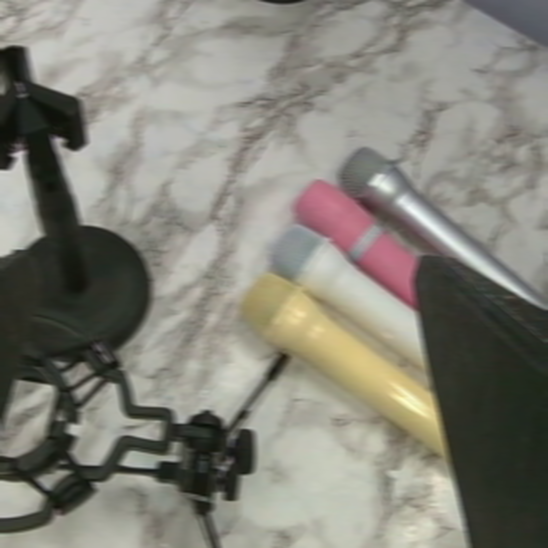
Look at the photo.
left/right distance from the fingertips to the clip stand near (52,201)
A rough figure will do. left 11 cm
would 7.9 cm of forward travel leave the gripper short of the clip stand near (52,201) yes
